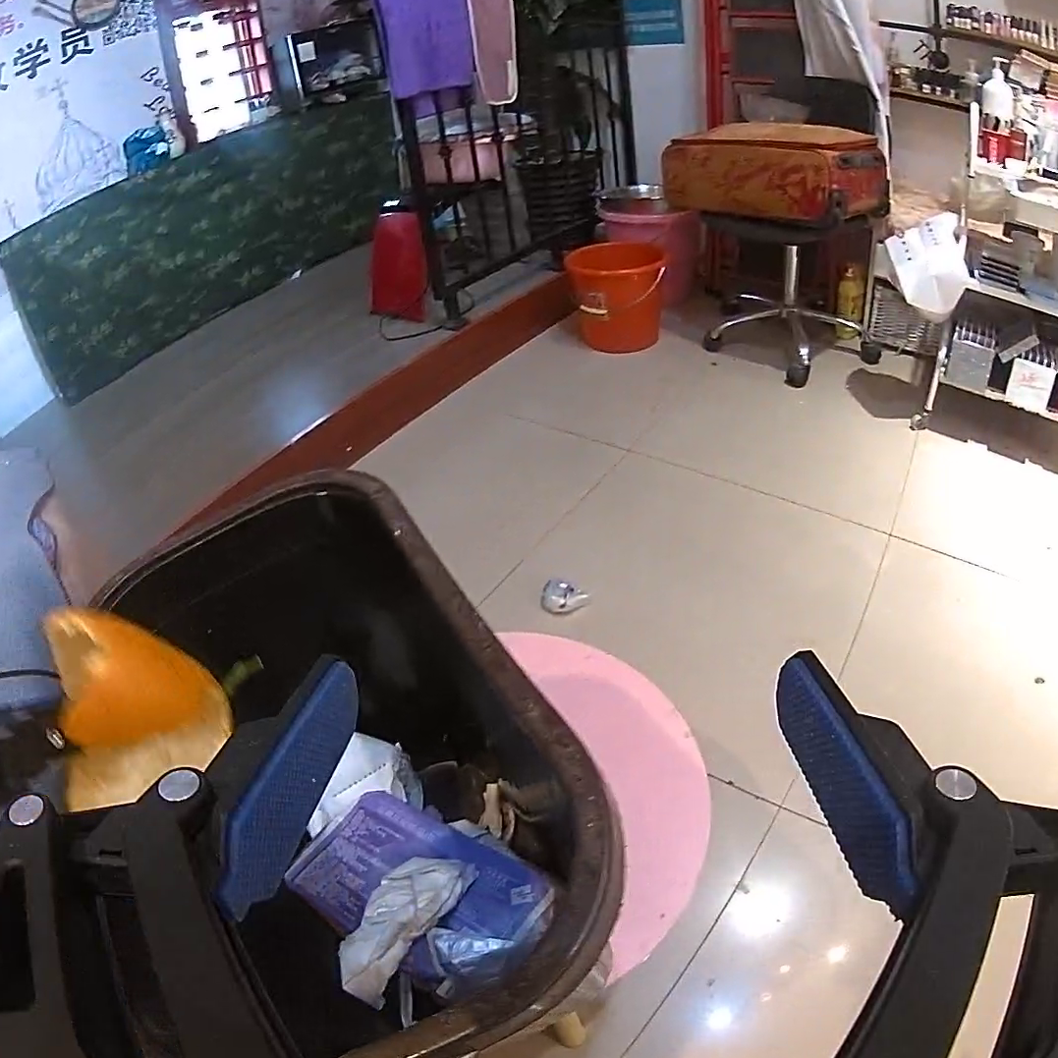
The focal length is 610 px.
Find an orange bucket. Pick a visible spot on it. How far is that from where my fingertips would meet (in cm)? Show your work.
Where the fingertips would meet: pixel (577, 671), depth ≈ 12.9 cm
Orange bucket: pixel (618, 296), depth ≈ 153.4 cm
Forward = object depth − fingertip depth = 153.4 − 12.9 = 140.5 cm
Right of the fingertips ≈ 12.1 cm
Down from the fingertips ≈ -58.8 cm
Distance = √(forward² + right² + down²) = √(140.5² + 12.1² + (-58.8)²) = 152.8 cm
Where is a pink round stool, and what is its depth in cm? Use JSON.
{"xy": [628, 772], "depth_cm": 47.3}
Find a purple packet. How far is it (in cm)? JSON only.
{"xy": [412, 861], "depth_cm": 28.7}
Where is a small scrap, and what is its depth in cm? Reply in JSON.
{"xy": [566, 595], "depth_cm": 99.1}
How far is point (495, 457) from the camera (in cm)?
132.5
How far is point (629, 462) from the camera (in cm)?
125.8
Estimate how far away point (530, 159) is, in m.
1.65
